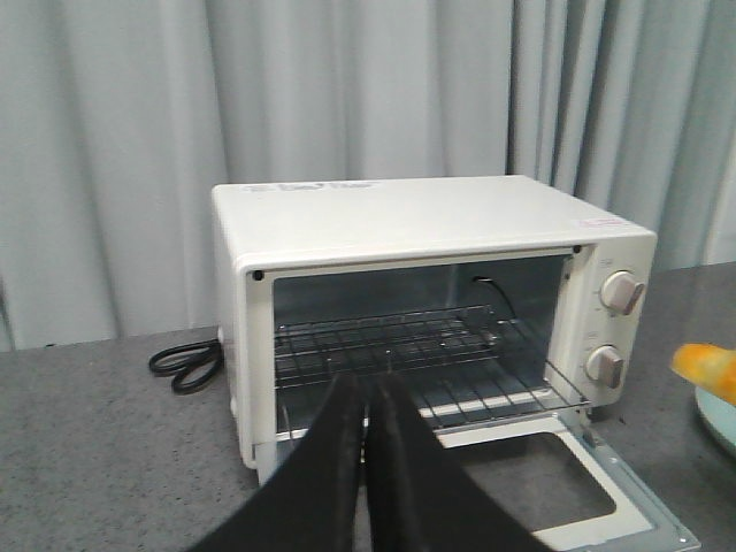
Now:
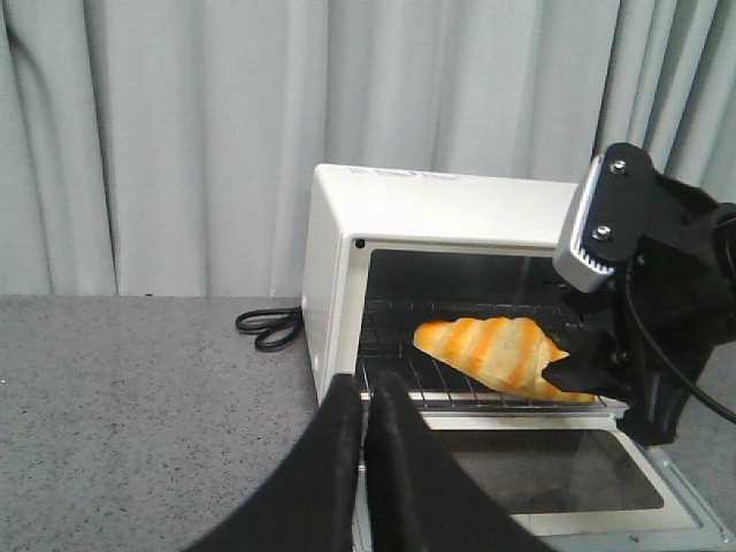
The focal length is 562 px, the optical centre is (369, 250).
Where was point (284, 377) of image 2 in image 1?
[206, 421]
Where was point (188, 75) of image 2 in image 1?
[60, 99]
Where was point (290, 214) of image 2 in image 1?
[199, 238]
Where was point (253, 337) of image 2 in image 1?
[170, 379]
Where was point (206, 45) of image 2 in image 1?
[77, 64]
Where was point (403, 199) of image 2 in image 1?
[310, 215]
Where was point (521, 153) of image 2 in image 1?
[438, 148]
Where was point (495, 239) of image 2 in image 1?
[408, 250]
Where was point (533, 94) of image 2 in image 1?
[442, 86]
